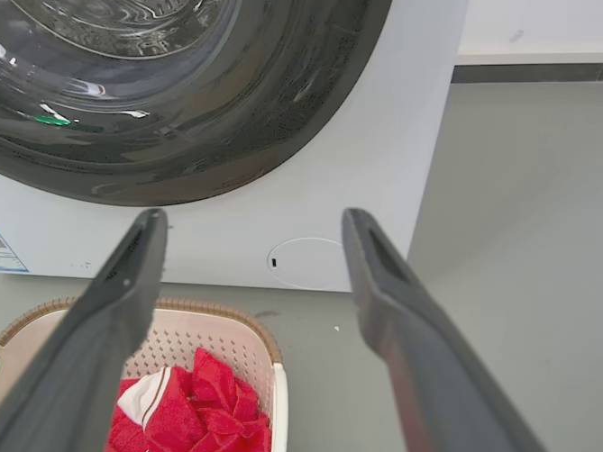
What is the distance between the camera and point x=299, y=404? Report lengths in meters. 0.554 m
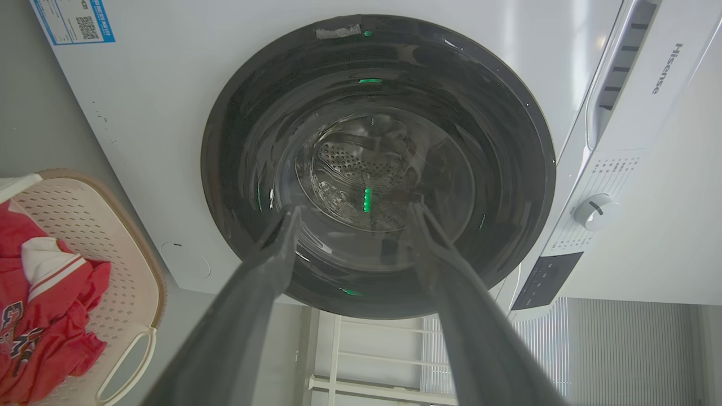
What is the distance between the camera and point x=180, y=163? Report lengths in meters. 0.454 m
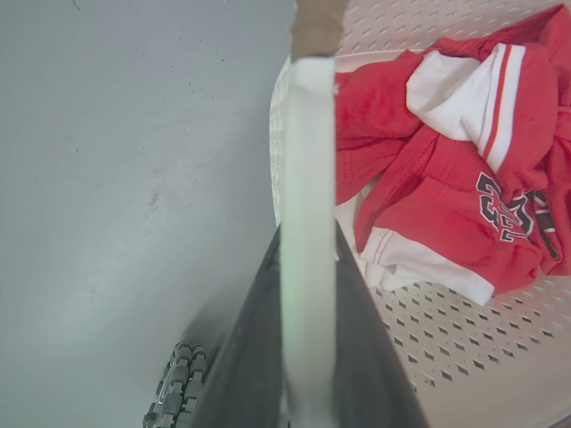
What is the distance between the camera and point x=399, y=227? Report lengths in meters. 0.221 m
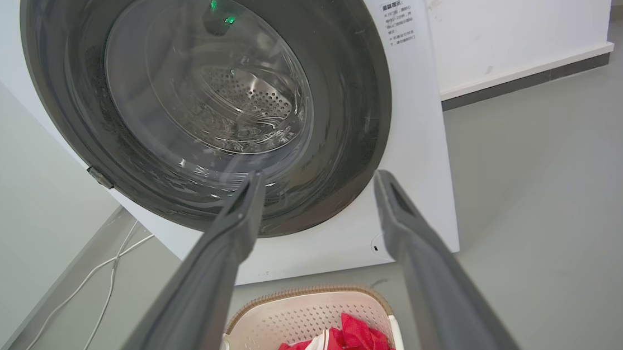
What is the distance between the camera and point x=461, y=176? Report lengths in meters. 0.765 m
